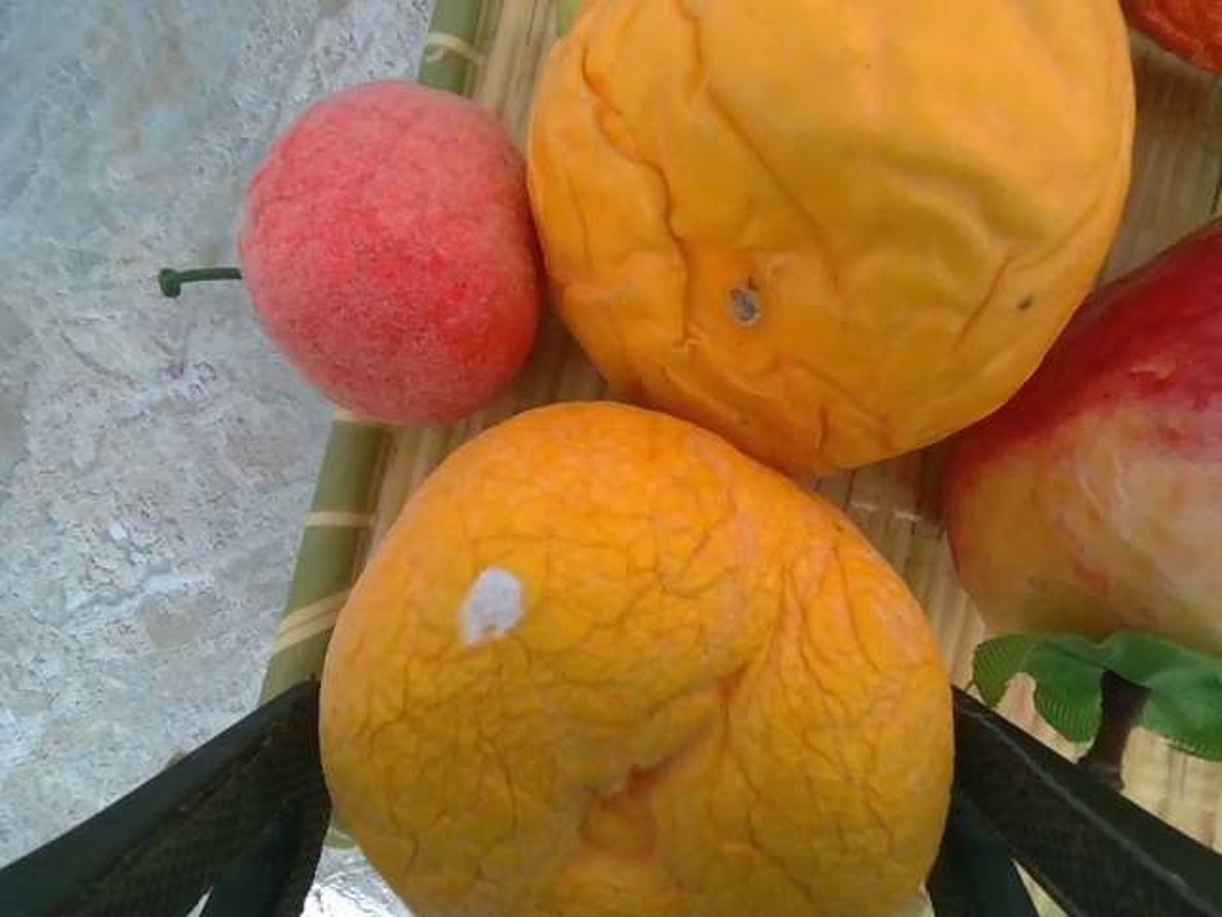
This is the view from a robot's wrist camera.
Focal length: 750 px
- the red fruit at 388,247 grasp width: 1.3 inches.
